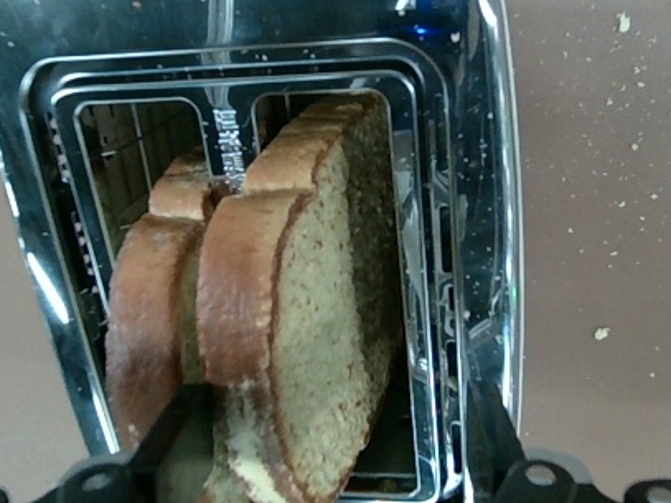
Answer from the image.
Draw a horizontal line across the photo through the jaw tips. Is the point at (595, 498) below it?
yes
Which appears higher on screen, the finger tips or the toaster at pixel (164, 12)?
the toaster at pixel (164, 12)
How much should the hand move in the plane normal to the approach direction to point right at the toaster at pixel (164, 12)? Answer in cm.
left: 4.4 centimeters, then up: 10.2 centimeters
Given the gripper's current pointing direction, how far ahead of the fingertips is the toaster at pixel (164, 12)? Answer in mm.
approx. 6 millimeters
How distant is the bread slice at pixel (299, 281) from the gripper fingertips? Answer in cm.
approx. 3.8 centimeters
